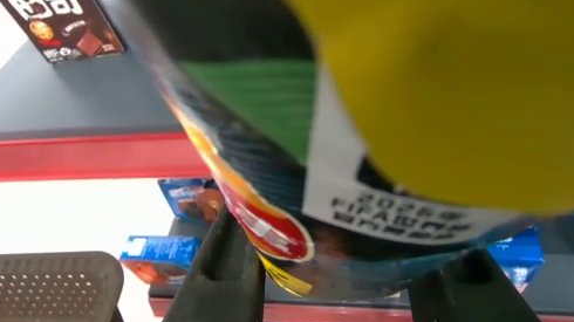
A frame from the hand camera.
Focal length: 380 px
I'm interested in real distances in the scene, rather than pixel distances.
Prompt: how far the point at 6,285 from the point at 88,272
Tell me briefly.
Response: 0.087 m or so.

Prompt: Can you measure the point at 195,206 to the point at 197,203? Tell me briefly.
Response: 0.014 m

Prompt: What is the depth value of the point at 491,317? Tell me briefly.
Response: Its depth is about 0.071 m.

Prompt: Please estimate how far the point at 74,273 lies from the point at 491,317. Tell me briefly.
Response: Around 0.329 m.

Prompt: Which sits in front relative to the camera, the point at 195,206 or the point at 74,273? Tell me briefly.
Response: the point at 74,273

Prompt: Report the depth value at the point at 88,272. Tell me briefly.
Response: The point at 88,272 sits about 0.311 m away.

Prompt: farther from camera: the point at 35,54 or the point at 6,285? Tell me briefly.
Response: Farther: the point at 35,54

